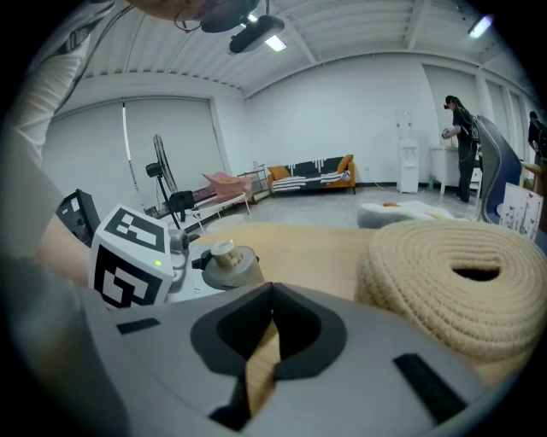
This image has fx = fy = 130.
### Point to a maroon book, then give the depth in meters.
I don't see any maroon book in this image.

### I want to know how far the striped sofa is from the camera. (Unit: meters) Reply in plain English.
Looks like 2.34 m.

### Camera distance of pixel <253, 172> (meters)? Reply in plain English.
That's 2.84 m.

